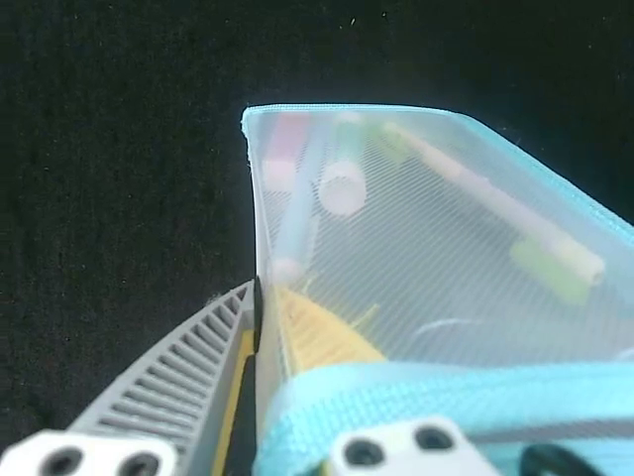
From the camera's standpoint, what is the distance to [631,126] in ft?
0.80

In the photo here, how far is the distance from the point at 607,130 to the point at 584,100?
2.1 cm

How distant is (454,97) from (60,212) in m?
0.21

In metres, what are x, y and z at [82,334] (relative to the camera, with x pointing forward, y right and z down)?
(0.243, -0.120, 0.055)

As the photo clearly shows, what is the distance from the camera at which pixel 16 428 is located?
246mm

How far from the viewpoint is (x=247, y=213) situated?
0.24m

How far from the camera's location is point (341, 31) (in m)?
0.23

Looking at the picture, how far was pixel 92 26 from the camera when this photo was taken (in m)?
0.22

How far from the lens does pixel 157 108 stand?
0.751 feet

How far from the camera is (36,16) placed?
0.22 metres

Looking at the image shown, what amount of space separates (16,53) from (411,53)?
19.8cm

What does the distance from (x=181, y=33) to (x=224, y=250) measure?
4.37 inches

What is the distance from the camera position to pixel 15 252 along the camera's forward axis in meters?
0.24

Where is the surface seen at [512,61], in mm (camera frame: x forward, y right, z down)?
(236, 108, -88)

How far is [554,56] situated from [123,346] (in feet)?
0.91

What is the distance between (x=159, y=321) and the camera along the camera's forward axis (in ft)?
0.80

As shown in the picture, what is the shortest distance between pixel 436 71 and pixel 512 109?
0.149ft

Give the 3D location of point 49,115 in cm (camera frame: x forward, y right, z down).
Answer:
(22.7, -12.9, -5.8)
